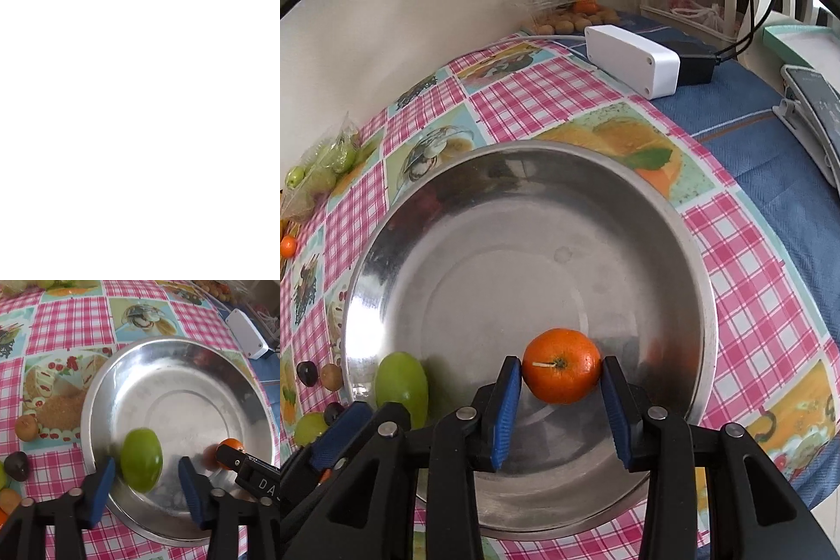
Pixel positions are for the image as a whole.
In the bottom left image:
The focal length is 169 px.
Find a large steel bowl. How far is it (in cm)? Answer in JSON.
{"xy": [197, 359], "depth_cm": 21.2}
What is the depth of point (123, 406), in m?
0.176
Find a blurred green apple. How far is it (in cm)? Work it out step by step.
Position in the image: (141, 460)
Edges: (119, 459), (163, 461)
Apparent span = √((163 − 119)² + (461 − 459)²) = 44 px
Actual span ≈ 3.6 cm
Distance from the camera = focal length × actual span ÷ apparent span = 169 × 3.6 ÷ 44 = 13.8 cm
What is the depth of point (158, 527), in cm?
12.2
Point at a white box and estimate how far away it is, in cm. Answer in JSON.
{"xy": [247, 333], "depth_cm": 26.9}
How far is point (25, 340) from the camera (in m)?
0.175
